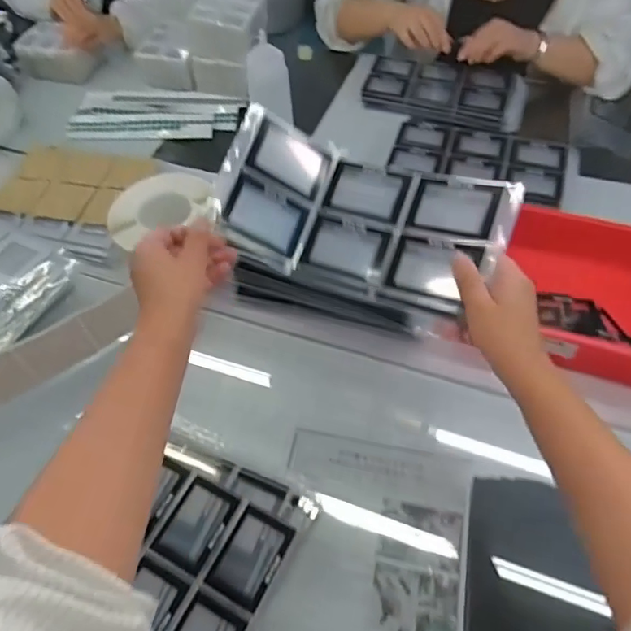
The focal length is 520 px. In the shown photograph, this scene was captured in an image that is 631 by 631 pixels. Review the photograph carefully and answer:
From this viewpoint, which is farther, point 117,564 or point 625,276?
point 625,276

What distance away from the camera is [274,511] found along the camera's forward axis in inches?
21.85

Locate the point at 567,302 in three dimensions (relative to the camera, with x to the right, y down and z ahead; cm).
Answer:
(35.6, -1.9, 73.2)

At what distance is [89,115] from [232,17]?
336 millimetres

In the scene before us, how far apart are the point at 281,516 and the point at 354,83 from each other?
0.871 meters

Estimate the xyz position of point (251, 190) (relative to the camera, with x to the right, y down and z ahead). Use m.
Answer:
(-0.065, -0.127, 0.527)

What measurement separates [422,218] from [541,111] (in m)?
0.658

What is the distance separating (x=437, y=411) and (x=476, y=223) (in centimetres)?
81.8

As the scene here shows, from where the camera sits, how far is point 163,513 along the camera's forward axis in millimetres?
555

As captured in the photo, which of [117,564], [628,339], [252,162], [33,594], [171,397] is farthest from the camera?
[628,339]

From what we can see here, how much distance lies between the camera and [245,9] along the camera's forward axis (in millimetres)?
983

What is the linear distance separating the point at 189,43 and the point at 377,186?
2.288ft

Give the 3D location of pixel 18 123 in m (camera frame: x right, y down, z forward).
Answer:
(-0.596, -0.385, 1.038)

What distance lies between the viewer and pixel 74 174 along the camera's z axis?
91.9 centimetres

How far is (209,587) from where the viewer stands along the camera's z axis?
0.511m

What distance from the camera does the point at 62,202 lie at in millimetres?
882

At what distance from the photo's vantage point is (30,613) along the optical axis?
0.251 metres

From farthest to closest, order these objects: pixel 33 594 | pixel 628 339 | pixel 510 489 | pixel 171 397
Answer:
pixel 510 489, pixel 628 339, pixel 171 397, pixel 33 594

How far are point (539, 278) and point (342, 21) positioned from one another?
70.4cm

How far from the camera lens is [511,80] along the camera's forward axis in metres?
1.007

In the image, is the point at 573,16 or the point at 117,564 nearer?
the point at 117,564

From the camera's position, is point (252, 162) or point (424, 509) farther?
point (424, 509)

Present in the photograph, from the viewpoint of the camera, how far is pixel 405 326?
0.672 m
